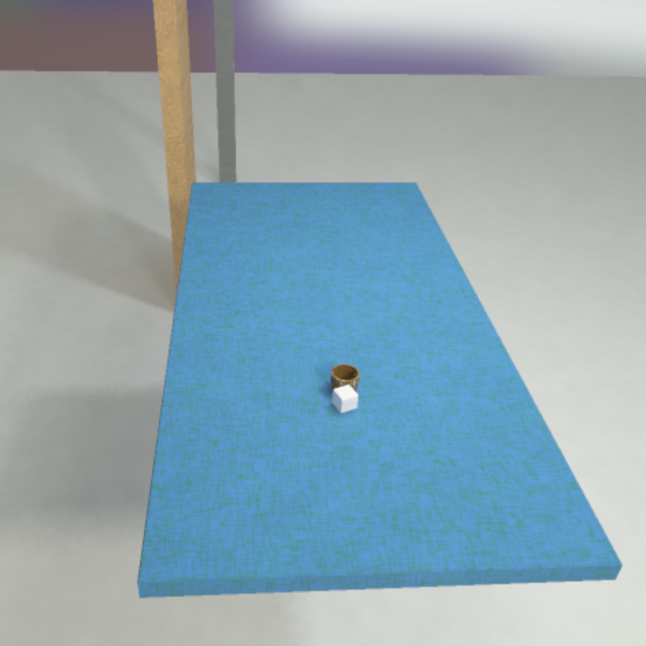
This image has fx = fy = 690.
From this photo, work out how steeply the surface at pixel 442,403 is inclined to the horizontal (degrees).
0°
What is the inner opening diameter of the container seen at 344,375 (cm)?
3.4 cm
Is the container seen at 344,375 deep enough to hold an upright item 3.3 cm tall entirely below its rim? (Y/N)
N
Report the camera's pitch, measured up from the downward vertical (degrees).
56°
